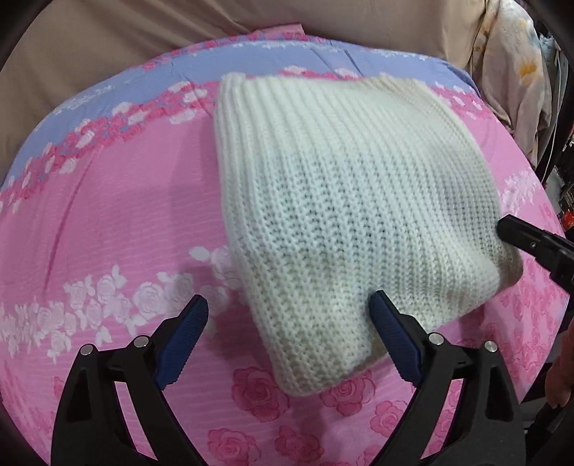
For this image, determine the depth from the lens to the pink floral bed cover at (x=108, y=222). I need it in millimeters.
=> 137 millimeters.
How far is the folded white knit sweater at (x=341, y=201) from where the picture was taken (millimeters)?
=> 101 millimeters.
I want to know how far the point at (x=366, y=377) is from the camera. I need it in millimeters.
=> 108 millimeters.
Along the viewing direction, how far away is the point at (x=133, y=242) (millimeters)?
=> 133 millimeters.
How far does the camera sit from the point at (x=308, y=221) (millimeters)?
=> 99 millimeters.
